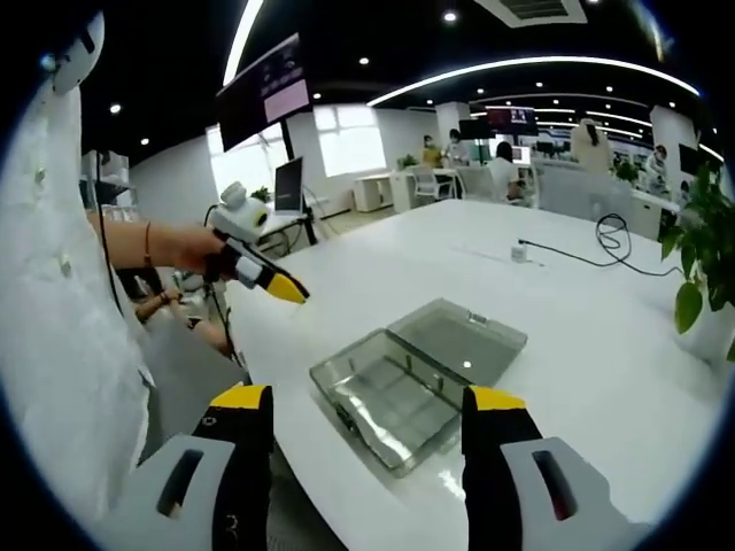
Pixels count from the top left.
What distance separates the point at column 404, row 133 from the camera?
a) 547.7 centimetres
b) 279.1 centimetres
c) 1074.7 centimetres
a) 547.7 centimetres
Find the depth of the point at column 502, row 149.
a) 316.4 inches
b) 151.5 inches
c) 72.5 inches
c) 72.5 inches
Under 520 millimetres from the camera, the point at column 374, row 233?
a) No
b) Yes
a) No
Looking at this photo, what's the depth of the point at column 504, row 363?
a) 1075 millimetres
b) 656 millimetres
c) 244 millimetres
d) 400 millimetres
c) 244 millimetres
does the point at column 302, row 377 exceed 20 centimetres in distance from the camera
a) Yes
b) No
a) Yes
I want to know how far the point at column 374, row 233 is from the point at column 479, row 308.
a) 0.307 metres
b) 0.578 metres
b) 0.578 metres
